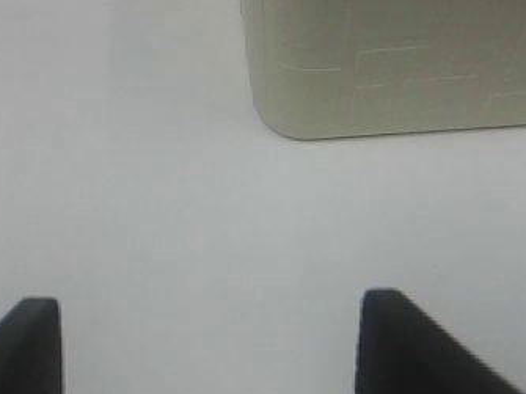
(1) Do I correct left or right to get aligned with the beige basket near x=440, y=3?
Solution: right
(2) What's the along-axis gap between the gripper tips and the beige basket near x=440, y=3? Report lengths in centimeters. Roughly is fine. Leave out the unit.
Solution: 27
